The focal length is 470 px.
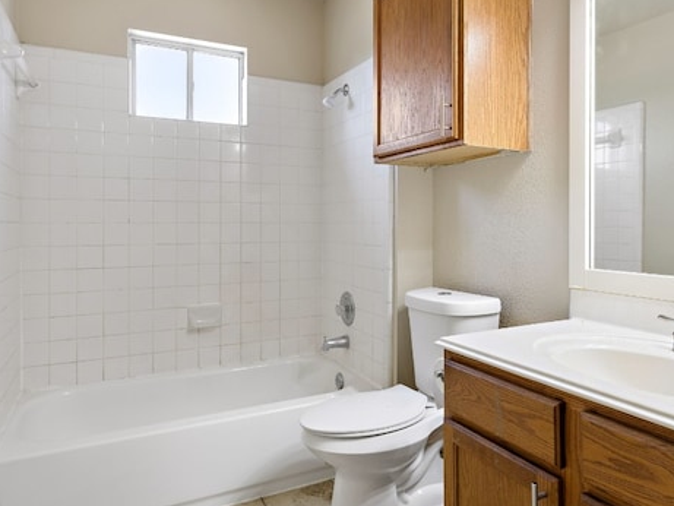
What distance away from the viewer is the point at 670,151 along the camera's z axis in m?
1.26

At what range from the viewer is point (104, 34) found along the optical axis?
255 centimetres

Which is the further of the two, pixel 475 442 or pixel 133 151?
pixel 133 151

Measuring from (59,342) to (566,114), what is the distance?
101 inches

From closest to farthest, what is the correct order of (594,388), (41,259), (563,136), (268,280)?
(594,388)
(563,136)
(41,259)
(268,280)

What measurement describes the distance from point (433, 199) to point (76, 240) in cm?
183

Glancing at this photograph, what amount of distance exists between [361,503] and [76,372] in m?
1.68

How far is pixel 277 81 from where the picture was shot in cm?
290

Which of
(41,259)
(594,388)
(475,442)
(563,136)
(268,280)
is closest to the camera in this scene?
(594,388)

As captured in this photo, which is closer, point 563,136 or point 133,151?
point 563,136

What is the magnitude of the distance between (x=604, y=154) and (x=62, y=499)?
226 centimetres

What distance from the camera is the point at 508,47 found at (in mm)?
1577

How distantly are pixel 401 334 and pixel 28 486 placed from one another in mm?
1535

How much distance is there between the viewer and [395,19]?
185 centimetres

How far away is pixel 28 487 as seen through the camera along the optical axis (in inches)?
72.2

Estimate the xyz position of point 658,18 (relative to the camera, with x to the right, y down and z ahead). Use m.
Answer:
(0.96, -0.70, 1.29)

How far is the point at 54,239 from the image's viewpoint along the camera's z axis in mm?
2521

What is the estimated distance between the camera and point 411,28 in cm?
175

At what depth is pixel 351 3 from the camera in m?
2.61

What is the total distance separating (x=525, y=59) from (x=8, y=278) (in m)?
2.31

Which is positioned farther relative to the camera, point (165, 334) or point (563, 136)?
point (165, 334)

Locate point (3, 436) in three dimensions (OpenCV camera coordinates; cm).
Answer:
(-129, 71, 201)

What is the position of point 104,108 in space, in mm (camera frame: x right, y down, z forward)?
(-1211, -762, 2580)
